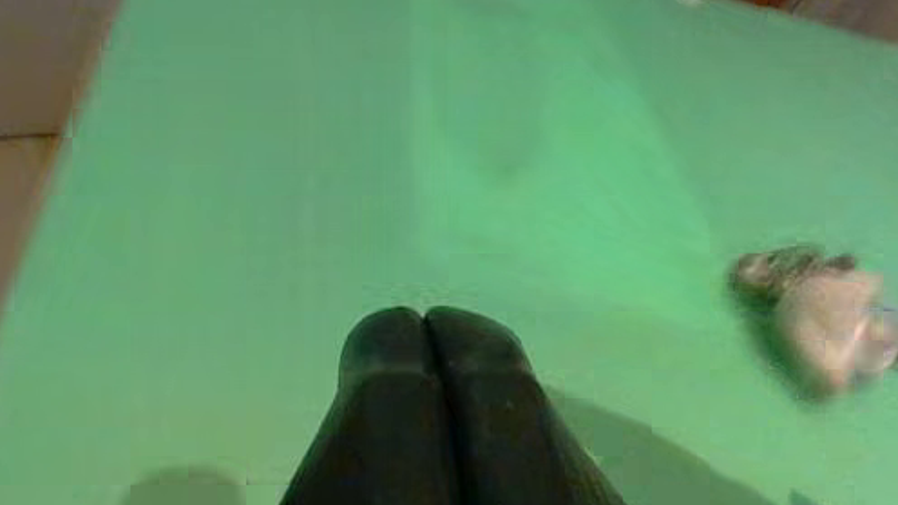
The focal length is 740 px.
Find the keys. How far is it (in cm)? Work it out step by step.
Pixel: (828, 323)
Opposite edges: (781, 248), (882, 371)
Size in the image = sqrt((882 - 781)**2 + (371 - 248)**2) = 159 px
True size ~ 5.8 cm
Distance = focal length * true size / size in the image = 740 * 5.8 / 159 = 27.0 cm
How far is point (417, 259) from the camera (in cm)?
25.0
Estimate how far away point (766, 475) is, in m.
0.227
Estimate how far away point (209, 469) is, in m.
0.180
